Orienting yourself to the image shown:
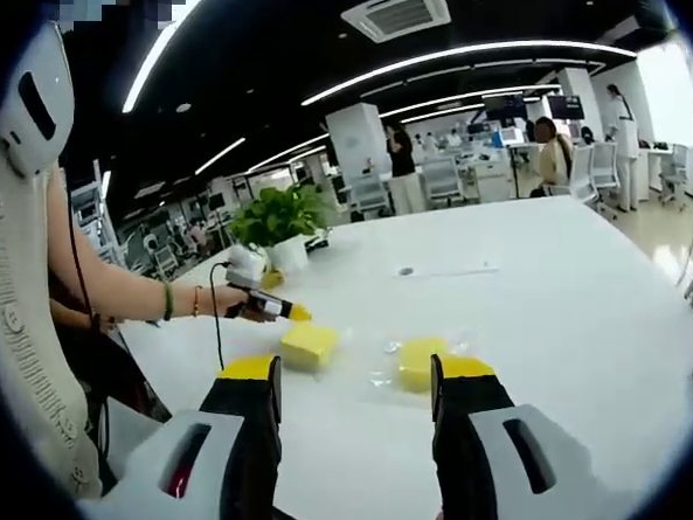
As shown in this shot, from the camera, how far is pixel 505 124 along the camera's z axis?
2575mm

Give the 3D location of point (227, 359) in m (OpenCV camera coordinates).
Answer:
(-0.285, 0.238, 0.505)

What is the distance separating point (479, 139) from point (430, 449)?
626.8cm

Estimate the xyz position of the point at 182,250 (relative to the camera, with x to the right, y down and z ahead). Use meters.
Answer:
(-3.807, -0.177, 4.826)

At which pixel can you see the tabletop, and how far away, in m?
[565,289], 0.347 m

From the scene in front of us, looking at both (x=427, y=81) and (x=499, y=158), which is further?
(x=427, y=81)

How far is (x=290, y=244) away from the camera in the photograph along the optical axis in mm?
863

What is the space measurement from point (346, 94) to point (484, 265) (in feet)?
17.25

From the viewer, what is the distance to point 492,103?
2379mm

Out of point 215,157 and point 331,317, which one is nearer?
point 331,317

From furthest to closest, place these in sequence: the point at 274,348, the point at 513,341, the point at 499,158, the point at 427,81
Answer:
1. the point at 427,81
2. the point at 499,158
3. the point at 274,348
4. the point at 513,341

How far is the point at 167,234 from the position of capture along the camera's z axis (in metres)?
4.62

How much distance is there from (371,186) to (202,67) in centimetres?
302.1

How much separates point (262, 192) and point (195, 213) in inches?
215.34

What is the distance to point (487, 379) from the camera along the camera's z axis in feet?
0.24

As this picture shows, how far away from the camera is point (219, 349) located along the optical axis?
52.4 centimetres

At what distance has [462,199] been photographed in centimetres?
304.5

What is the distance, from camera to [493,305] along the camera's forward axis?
1.344 ft
